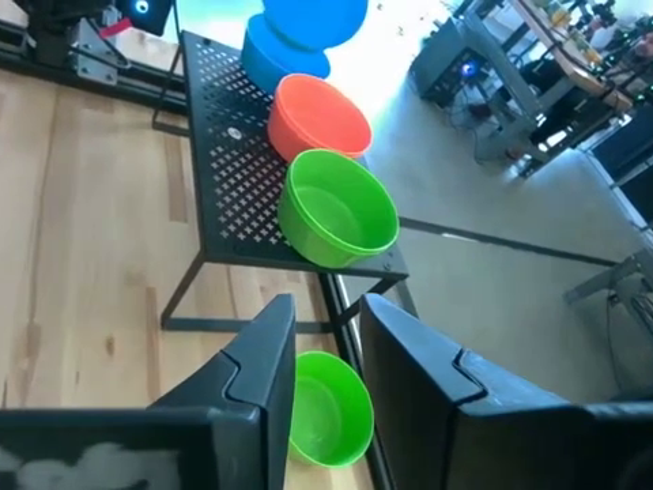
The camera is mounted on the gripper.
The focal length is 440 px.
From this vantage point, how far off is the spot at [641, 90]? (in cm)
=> approx. 345.1 cm
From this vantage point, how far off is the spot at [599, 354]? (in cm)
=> approx. 273.0 cm
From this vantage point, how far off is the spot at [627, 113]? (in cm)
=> approx. 345.5 cm
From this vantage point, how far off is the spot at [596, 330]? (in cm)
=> approx. 288.6 cm
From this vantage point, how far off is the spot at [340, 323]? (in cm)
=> approx. 58.2 cm
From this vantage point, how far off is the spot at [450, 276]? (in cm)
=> approx. 237.4 cm
